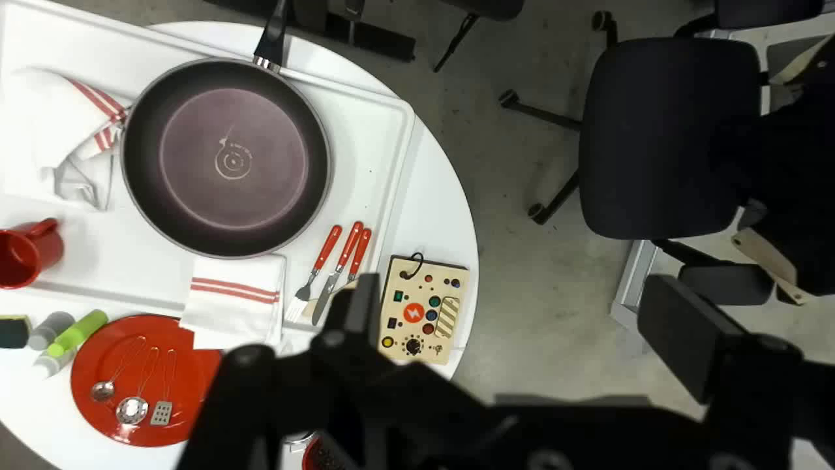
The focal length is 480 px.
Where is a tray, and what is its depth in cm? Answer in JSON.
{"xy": [122, 268], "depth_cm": 80.3}
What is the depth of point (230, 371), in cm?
10.3
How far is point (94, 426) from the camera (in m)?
0.843
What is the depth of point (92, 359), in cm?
81.4
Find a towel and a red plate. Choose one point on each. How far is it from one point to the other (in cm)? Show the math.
Towel: pixel (233, 312), depth ≈ 84.6 cm
Red plate: pixel (106, 346), depth ≈ 81.2 cm
Difference across the image ≈ 20.9 cm
Depth difference = 84.6 - 81.2 = 3.4 cm
Total distance = √(difference across the image² + depth difference²) = √(20.9² + 3.4²) = 21.2 cm
